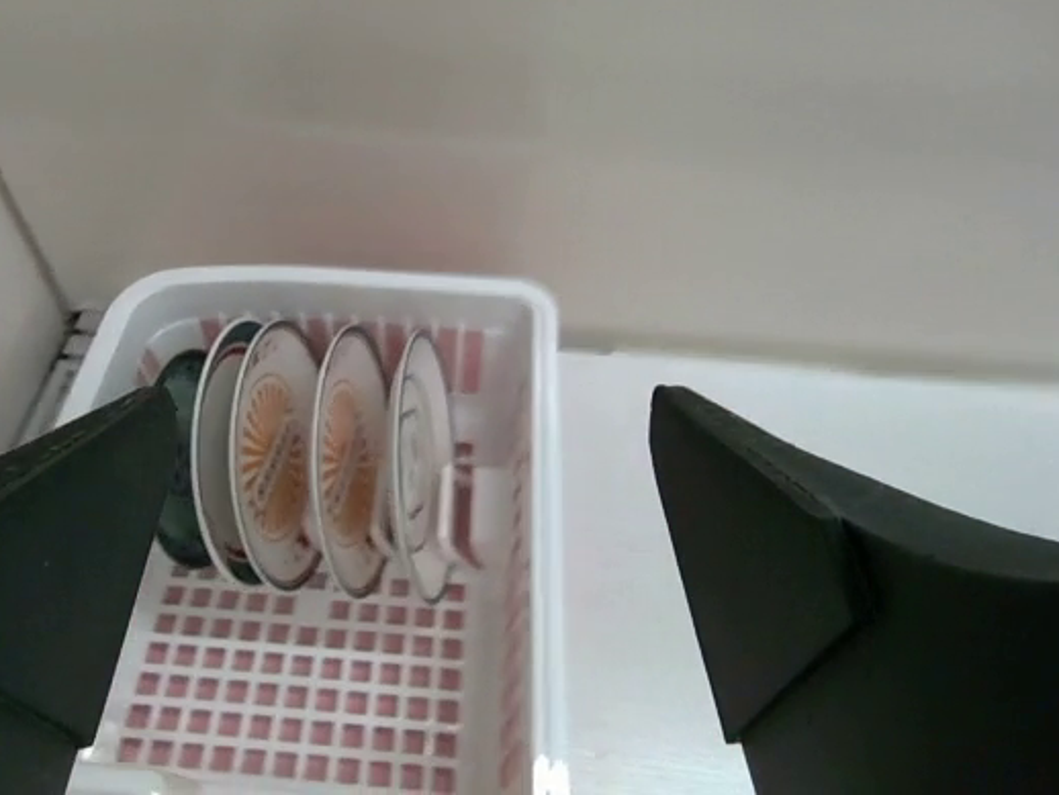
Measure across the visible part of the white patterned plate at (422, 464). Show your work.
Physical size ≈ 17.6 cm
Edges: (421, 330), (421, 593)
Apparent size = 593 − 330 = 263 px
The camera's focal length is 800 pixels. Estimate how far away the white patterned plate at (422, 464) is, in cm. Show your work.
Depth = focal length × physical size ÷ apparent size = 800 × 17.6 ÷ 263 = 53.5 cm
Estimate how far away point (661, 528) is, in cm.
61.9
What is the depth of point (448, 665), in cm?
53.4
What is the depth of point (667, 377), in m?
0.713
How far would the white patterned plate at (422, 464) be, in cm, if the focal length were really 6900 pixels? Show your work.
Depth = focal length × physical size ÷ apparent size = 6900 × 17.6 ÷ 263 = 461.7 cm
